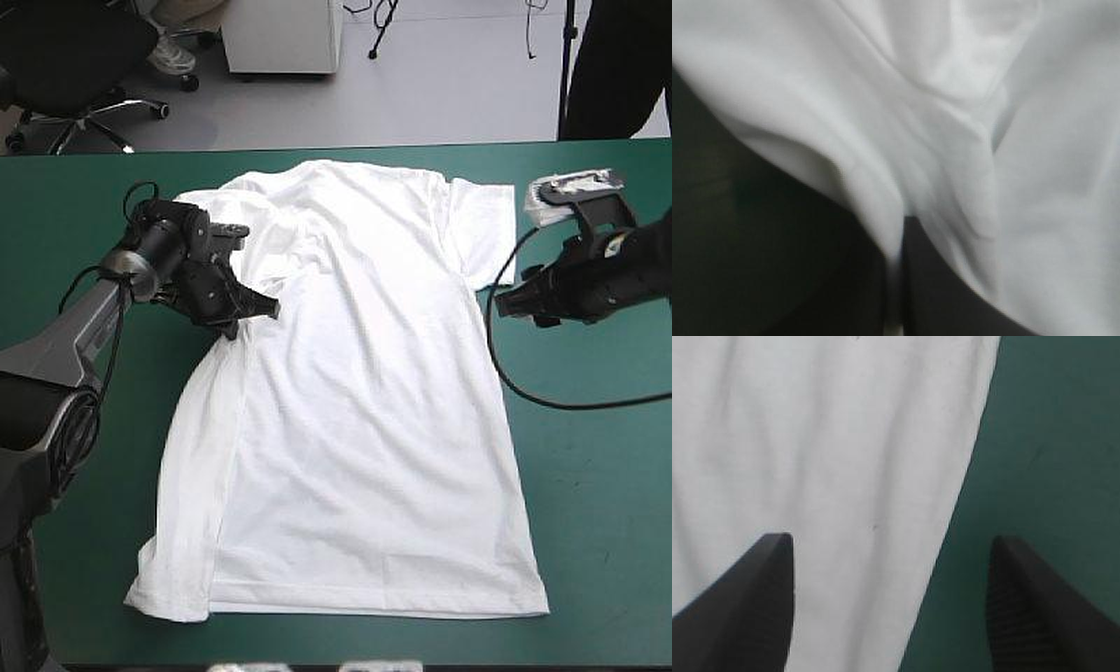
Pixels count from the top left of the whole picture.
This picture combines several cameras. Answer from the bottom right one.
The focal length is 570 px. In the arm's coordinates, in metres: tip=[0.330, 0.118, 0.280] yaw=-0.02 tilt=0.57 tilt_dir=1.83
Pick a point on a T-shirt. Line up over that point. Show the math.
T-shirt: at (747, 382)
Going straight down, the gripper lands at: (946, 548)
Gap right in the picture ≈ -0.117 m
Gap up in the picture ≈ 0.094 m
Picture right, in the arm's axes = (cos(yaw), sin(yaw)) = (cos(-0.02), sin(-0.02)) = (1.000, -0.020)
Picture up, in the arm's axes = (-sin(yaw), cos(yaw)) = (0.020, 1.000)
Move = gap right · picture right + gap up · picture up = -0.117 · (1.000, -0.020) + 0.094 · (0.020, 1.000) = (-0.115, 0.096) m
Target = tip + move = (0.330, 0.118) + (-0.115, 0.096) = (0.215, 0.214) m
Distance to move = √((-0.115)² + 0.096²) = 0.150 m
Already lined up (within 0.02 m)? 0.150 ≥ 0.02, so no
